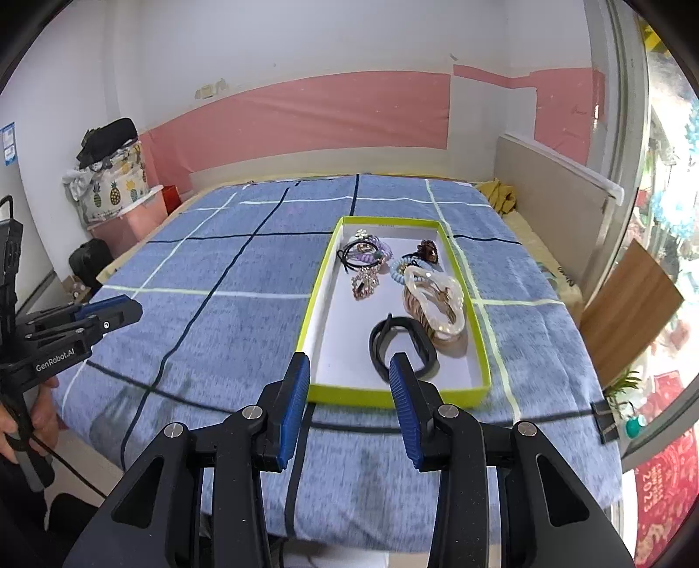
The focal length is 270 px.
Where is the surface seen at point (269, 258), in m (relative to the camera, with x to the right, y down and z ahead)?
(-0.112, -0.051, 0.373)

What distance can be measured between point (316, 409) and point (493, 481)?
0.15 meters

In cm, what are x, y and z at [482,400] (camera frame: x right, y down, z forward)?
(11.0, 8.8, 18.7)

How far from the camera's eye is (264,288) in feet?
1.05

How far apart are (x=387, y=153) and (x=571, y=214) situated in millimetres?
1046

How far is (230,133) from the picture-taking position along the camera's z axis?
1371mm

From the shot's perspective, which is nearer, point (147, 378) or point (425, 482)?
point (425, 482)

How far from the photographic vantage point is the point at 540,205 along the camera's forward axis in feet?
2.75

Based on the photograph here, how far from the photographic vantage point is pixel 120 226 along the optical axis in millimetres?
1079

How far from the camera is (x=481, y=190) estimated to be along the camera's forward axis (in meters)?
1.19

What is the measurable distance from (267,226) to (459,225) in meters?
0.34

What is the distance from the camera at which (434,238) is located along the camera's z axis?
1.268 ft

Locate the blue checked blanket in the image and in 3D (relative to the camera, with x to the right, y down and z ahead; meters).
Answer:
[227,332], at (-0.127, 0.042, 0.263)

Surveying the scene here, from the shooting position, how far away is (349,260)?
35.1cm

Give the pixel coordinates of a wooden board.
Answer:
[629, 315]

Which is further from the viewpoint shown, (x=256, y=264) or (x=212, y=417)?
(x=256, y=264)

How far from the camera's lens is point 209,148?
4.722ft

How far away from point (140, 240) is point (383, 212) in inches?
56.67
